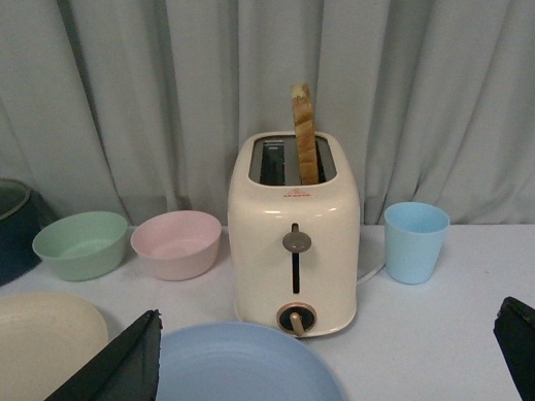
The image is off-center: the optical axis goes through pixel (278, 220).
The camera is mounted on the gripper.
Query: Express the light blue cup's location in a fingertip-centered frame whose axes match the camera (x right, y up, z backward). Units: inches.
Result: (6.2, -0.8, -15.1)
